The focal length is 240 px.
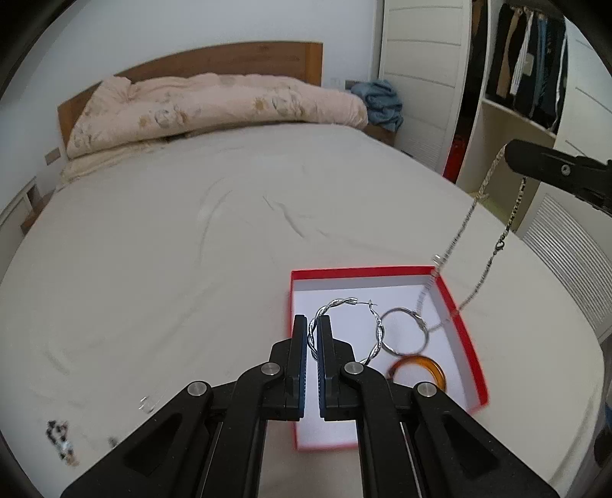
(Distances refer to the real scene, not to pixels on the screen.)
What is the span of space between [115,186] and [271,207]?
61.9 cm

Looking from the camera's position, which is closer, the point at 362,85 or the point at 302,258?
the point at 302,258

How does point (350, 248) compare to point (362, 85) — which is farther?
point (362, 85)

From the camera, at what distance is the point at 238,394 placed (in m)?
0.062

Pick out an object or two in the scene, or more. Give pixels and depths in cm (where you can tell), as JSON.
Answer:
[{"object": "red box", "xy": [469, 344], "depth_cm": 21.5}, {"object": "plain silver ring", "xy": [405, 331]}, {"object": "pink floral duvet", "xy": [214, 109], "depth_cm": 82.3}, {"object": "wooden headboard", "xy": [264, 57]}, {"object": "silver chain necklace", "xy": [489, 266]}, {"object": "twisted silver hoop earring", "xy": [346, 331]}]

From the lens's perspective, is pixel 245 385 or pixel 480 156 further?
pixel 480 156

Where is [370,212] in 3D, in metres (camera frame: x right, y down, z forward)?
(0.120, -0.098, 0.463)

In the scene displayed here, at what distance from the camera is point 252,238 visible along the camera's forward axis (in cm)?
38.8

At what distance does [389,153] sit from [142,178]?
0.872 metres

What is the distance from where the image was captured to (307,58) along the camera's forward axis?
3.646 feet

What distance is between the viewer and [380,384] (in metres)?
0.068

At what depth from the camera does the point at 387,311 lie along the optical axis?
0.288 m

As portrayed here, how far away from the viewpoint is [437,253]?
38.2 centimetres

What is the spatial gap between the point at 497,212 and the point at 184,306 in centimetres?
173.1

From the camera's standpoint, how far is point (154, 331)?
0.250 m

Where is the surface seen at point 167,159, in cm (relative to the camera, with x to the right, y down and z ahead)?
(-53.8, -38.0, 70.5)

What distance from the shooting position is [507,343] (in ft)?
0.810

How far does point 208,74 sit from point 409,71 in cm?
125.0
